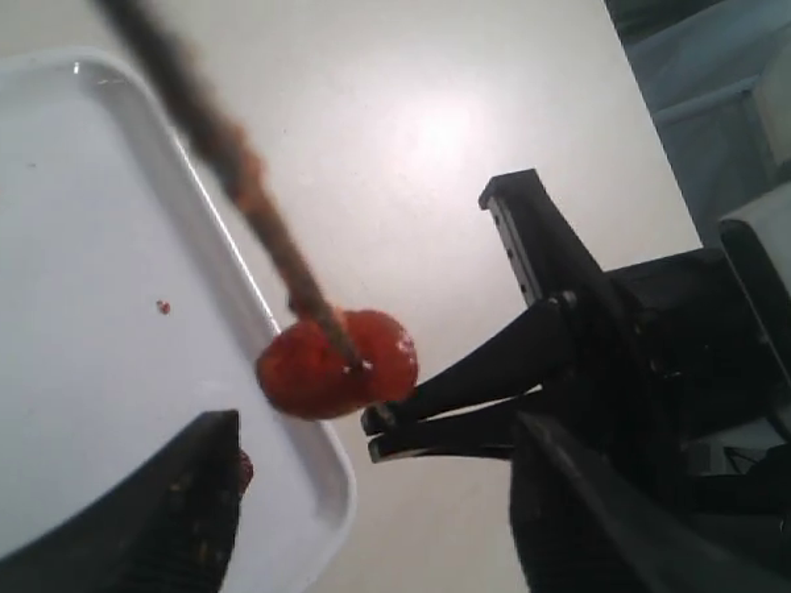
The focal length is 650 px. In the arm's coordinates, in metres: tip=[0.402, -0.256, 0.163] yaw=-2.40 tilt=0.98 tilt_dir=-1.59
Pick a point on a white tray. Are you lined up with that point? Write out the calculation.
White tray: pixel (78, 378)
Spot straight below the gripper: (30, 467)
Error right in the picture ≈ 0.013 m
Error up in the picture ≈ 0.033 m
Picture right, in the arm's axes = (cos(yaw), sin(yaw)) = (cos(-2.40), sin(-2.40)) = (-0.737, -0.675)
Picture up, in the arm's axes = (-sin(yaw), cos(yaw)) = (0.675, -0.737)
Move = error right · picture right + error up · picture up = 0.013 · (-0.737, -0.675) + 0.033 · (0.675, -0.737) = (0.013, -0.033) m
Target = tip + move = (0.402, -0.256) + (0.013, -0.033) = (0.415, -0.289) m
Length of the move = √(0.013² + (-0.033)²) = 0.035 m
Lined up (within 0.02 m)? 0.035 ≥ 0.02, so no
